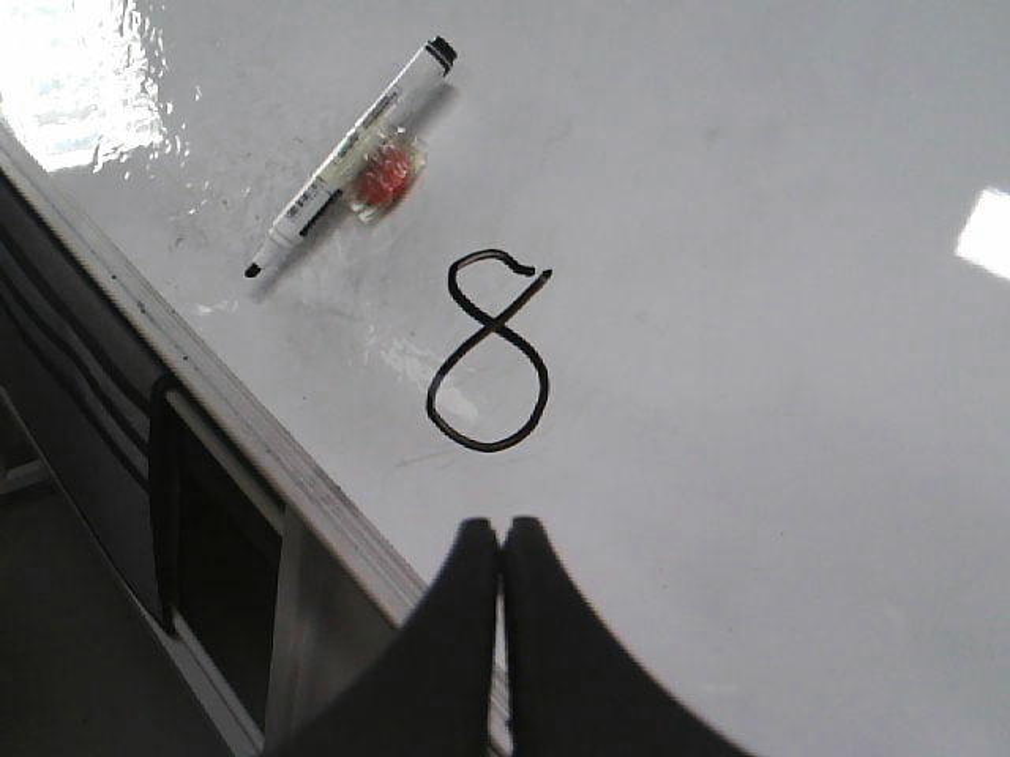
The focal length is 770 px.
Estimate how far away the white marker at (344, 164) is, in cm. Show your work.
True span ≈ 14.3 cm
Edges: (249, 276), (448, 44)
Span in the image = √((448 - 249)² + (276 - 44)²) = 306 px
Distance from the camera = focal length × true span / span in the image = 770 × 14.3 / 306 = 36.0 cm
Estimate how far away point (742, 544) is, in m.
0.252
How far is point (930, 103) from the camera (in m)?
0.268
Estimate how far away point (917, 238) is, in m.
0.257
